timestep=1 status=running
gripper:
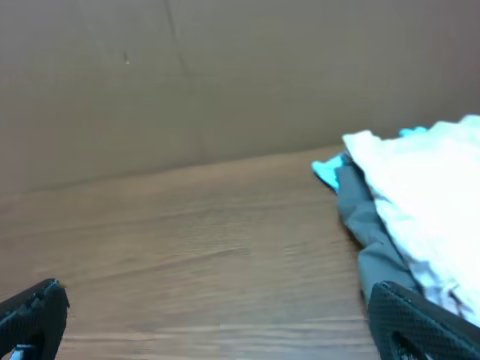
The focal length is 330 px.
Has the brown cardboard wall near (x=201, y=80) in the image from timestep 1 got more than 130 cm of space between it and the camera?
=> no
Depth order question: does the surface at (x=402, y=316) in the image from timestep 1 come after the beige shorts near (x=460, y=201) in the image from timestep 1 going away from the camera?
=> no
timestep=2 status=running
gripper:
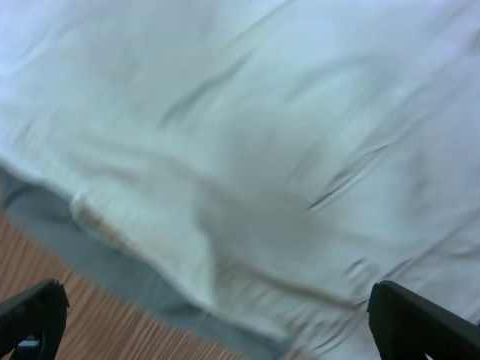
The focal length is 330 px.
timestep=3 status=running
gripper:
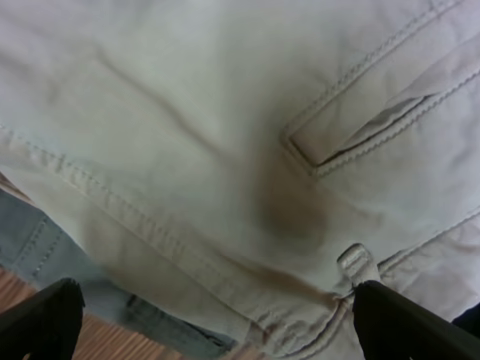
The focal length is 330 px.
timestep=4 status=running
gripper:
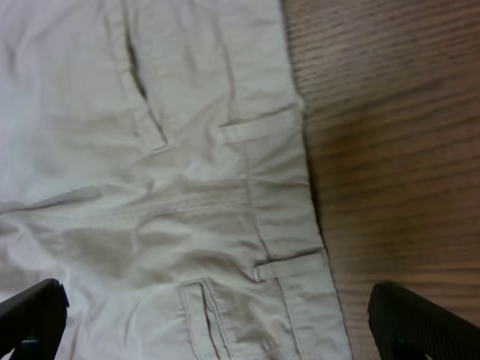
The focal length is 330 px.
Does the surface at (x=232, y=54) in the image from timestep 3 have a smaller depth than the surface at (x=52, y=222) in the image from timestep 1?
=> yes
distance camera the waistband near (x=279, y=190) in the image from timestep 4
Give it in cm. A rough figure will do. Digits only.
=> 24
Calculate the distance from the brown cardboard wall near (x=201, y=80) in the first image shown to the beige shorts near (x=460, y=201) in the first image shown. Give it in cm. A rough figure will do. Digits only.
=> 45
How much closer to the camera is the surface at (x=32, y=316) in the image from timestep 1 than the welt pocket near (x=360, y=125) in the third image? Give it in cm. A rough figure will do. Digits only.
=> 3
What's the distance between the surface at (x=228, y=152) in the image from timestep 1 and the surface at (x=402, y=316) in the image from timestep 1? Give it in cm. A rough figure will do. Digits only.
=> 62
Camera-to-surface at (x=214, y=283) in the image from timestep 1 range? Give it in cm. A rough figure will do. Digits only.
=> 43
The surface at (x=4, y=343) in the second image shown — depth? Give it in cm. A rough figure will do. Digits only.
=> 7
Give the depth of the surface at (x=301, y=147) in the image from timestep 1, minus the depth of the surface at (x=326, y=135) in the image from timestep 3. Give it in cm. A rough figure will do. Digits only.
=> 59
